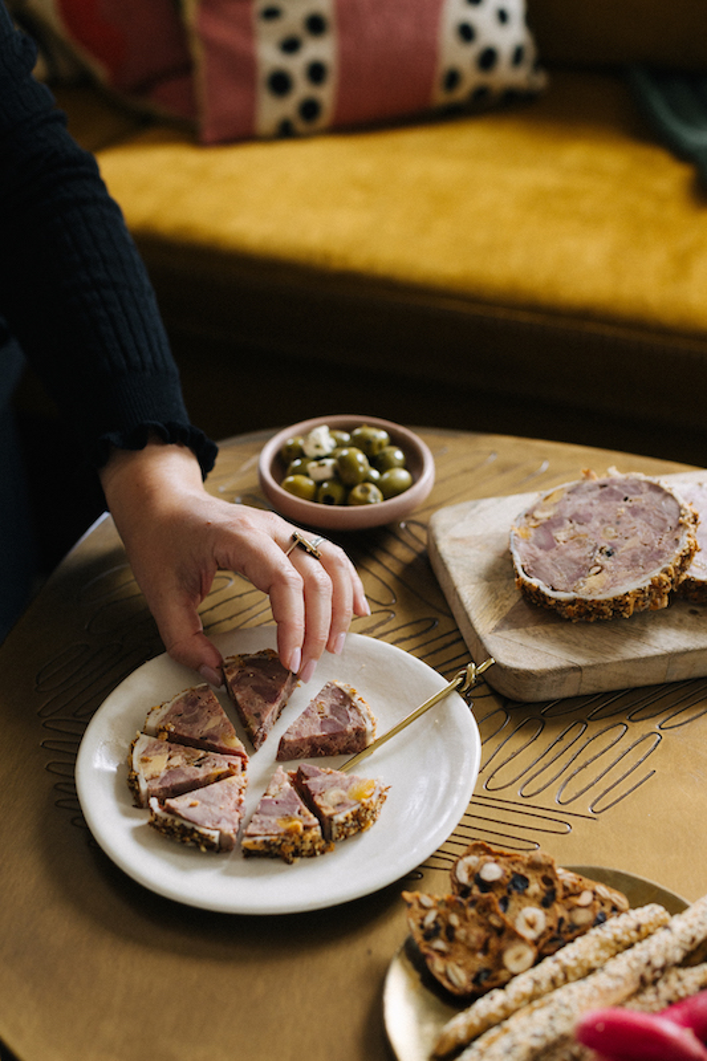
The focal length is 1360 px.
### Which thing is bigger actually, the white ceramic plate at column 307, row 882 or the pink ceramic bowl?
the white ceramic plate

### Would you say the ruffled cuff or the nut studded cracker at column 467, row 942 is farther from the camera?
the ruffled cuff

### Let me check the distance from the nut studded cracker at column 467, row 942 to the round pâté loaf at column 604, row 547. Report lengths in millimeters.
approx. 287 millimeters

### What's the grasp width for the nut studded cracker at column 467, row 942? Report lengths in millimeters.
approx. 64 millimeters

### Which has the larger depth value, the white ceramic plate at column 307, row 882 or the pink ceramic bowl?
the pink ceramic bowl

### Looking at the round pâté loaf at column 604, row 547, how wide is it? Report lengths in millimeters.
approx. 113 millimeters

